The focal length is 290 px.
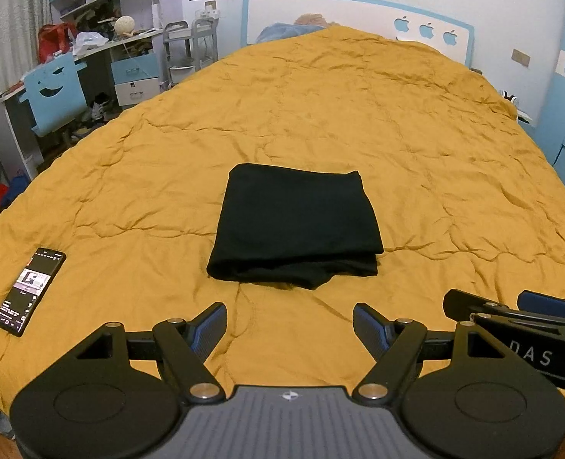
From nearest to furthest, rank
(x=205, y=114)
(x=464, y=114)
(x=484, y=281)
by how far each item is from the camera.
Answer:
(x=484, y=281)
(x=205, y=114)
(x=464, y=114)

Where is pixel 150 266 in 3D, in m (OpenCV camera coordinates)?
(-0.175, 0.048, 0.346)

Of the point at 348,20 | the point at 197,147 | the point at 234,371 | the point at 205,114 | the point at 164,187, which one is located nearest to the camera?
the point at 234,371

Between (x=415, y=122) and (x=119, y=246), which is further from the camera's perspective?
(x=415, y=122)

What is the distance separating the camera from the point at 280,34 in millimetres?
1228

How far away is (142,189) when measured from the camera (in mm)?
466

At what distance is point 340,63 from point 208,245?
1.136 metres

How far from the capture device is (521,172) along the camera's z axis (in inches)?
23.44

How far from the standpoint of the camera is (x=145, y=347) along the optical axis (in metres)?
0.083

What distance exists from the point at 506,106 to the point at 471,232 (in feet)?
3.939

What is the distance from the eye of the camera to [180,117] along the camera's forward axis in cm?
65.3

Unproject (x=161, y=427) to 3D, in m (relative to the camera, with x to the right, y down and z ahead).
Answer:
(-0.026, 0.042, 0.045)

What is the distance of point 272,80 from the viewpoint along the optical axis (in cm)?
92.3

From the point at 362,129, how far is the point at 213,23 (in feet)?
5.043

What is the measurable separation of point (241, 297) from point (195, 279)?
6.4cm

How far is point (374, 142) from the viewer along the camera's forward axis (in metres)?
0.631

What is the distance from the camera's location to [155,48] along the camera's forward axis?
141.7 centimetres

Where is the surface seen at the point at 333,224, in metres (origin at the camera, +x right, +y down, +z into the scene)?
(0.067, -0.006, 0.372)

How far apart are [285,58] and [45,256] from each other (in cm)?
114.2

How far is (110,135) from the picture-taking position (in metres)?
0.562

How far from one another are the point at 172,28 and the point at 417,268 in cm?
188.5

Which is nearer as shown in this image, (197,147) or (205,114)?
(197,147)

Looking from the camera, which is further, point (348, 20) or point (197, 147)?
point (348, 20)
